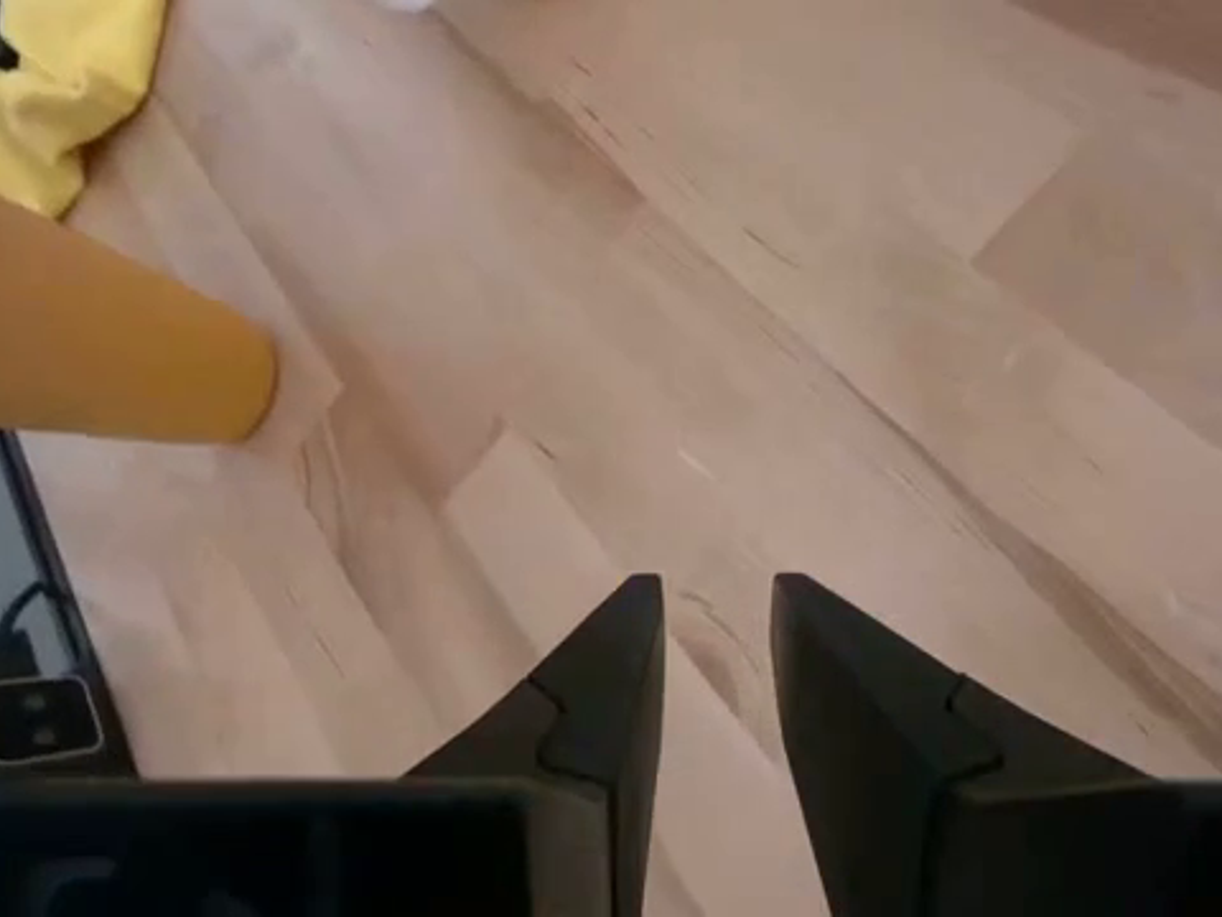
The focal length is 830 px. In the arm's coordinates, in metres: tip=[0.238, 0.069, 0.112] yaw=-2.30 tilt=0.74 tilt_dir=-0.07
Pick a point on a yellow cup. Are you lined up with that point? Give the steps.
Yellow cup: pixel (26, 332)
Spot straight below the gripper: (926, 621)
Error right in the image ≈ -0.263 m
Error up in the image ≈ 0.093 m
Image right, in the arm's axes = (cos(yaw), sin(yaw)) = (cos(-2.30), sin(-2.30)) = (-0.666, -0.746)
Image up, in the arm's axes = (-sin(yaw), cos(yaw)) = (0.746, -0.666)
Move = error right × image right + error up × image up = -0.263 × (-0.666, -0.746) + 0.093 × (0.746, -0.666) = (0.245, 0.134) m
New position = tip + move = (0.238, 0.069) + (0.245, 0.134) = (0.483, 0.203) m
Length of the move = √(0.245² + 0.134²) = 0.279 m
Lined up (within 0.02 m)? 0.279 ≥ 0.02, so no
